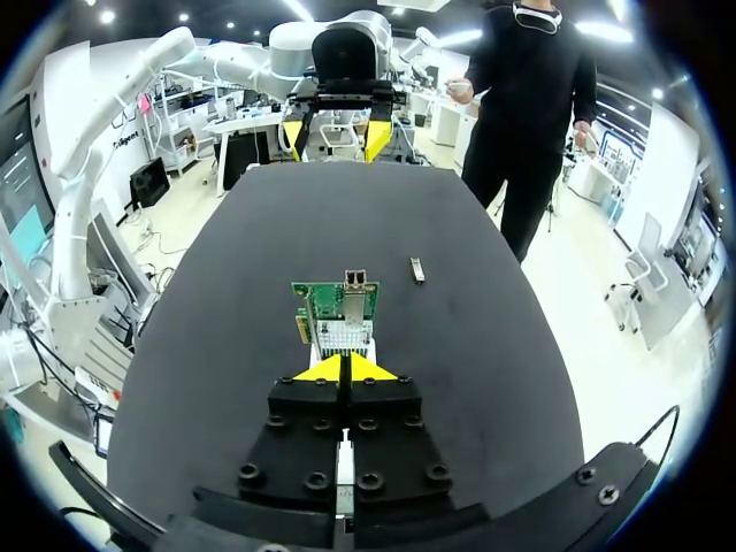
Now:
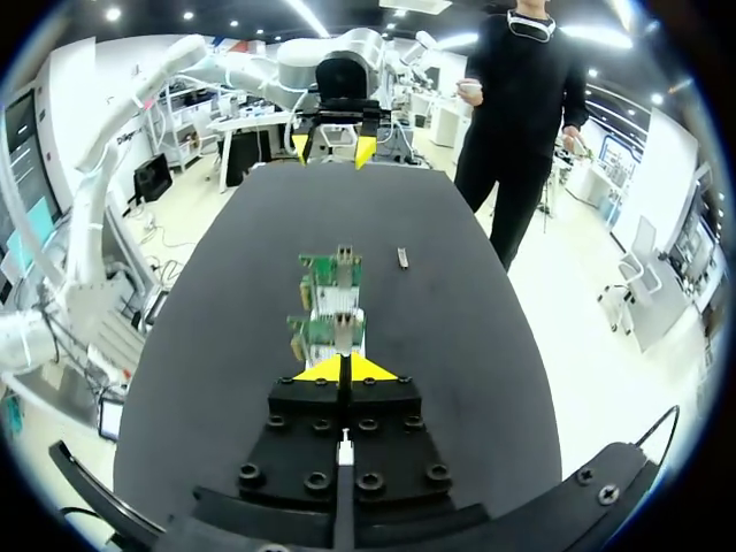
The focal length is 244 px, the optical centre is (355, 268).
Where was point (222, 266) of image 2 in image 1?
[209, 278]
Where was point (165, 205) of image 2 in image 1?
[162, 210]
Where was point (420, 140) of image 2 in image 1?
[421, 140]
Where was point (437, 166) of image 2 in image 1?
[440, 165]
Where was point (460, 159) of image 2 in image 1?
[467, 156]
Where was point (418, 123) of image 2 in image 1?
[418, 123]
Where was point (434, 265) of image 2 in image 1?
[450, 273]
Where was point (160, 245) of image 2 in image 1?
[157, 252]
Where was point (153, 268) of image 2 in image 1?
[149, 276]
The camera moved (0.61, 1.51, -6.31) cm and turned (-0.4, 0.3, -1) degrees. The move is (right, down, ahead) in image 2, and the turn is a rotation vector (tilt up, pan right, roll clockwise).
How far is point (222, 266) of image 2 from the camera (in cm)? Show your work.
In image 1: (209, 278)
Lens distortion: too large to triangulate
Depth ≈ 43.3 cm
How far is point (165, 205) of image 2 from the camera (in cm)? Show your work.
In image 1: (162, 210)
Lens distortion: too large to triangulate
Depth ≈ 217.6 cm
